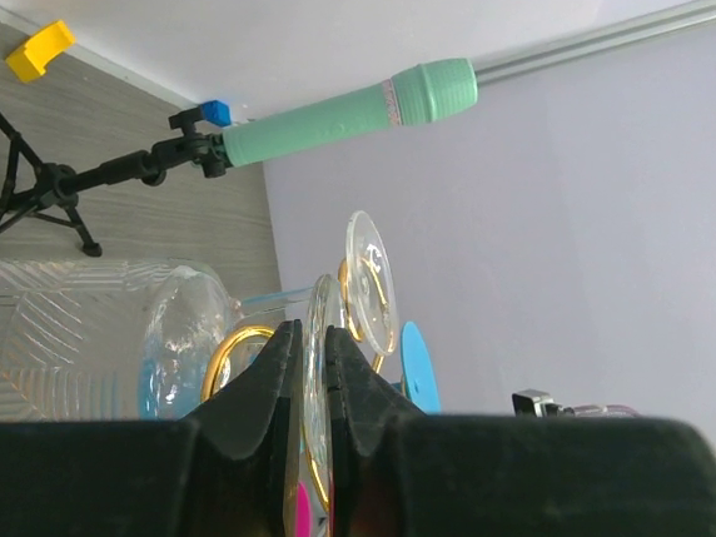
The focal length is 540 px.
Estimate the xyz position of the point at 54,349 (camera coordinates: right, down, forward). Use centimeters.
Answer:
(-9.1, 2.4, 15.5)

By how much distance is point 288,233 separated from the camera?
39.33 inches

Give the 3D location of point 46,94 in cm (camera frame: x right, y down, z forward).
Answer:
(-31.2, -17.5, 51.7)

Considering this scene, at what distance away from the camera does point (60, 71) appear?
54.0 centimetres

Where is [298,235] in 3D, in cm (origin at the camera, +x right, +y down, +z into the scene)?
(-11.2, -6.0, 99.7)

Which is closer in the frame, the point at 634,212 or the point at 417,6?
the point at 417,6

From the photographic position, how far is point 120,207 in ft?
1.95

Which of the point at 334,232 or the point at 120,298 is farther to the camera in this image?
the point at 334,232

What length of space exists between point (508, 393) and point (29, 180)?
0.76m

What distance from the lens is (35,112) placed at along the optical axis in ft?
1.64

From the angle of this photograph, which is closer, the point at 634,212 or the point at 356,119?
the point at 356,119

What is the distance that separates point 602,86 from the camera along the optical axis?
871mm

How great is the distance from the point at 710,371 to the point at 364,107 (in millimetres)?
720

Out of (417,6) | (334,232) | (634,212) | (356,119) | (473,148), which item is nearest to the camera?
(356,119)

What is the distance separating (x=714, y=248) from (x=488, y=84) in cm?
42.3

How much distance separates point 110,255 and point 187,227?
0.534 ft

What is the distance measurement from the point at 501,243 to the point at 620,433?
90.7 centimetres

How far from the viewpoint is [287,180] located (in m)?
1.00

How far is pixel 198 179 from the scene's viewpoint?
770 mm

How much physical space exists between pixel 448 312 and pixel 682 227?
373mm

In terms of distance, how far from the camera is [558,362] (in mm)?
892

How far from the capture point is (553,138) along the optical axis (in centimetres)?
89.0

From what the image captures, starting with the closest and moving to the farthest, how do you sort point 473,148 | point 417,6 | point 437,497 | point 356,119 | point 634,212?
point 437,497 → point 356,119 → point 417,6 → point 634,212 → point 473,148
